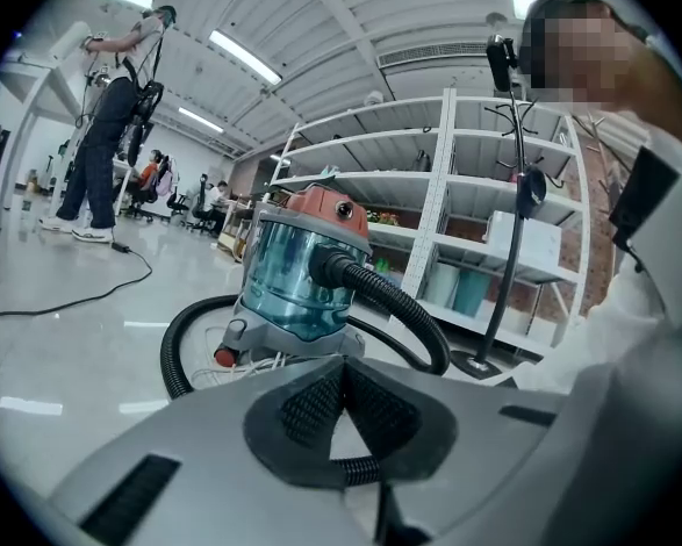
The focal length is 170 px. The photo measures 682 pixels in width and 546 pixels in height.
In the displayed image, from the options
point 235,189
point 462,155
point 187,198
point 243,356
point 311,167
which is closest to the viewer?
point 243,356

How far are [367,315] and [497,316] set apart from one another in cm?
71.4

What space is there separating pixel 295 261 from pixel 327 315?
0.136 m

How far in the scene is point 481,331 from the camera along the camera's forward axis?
2.550 ft

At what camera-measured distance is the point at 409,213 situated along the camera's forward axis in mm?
1679

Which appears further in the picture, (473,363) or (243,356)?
(473,363)

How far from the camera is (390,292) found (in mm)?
248

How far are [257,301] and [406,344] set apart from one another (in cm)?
69.0

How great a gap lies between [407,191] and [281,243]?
4.321 ft

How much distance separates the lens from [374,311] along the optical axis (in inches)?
48.30

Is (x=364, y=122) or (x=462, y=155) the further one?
(x=364, y=122)

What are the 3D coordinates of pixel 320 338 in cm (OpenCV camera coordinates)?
(-4.7, 14.7, 38.0)

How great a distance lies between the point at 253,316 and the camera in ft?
1.121

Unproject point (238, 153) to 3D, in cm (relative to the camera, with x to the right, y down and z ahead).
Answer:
(-331.9, -383.9, 455.4)

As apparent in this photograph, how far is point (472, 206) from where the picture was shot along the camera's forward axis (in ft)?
3.745

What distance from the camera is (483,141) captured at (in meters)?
0.858

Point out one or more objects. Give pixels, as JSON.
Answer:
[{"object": "see-through teal tank", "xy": [294, 279]}]

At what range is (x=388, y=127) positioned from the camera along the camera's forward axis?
5.109 ft
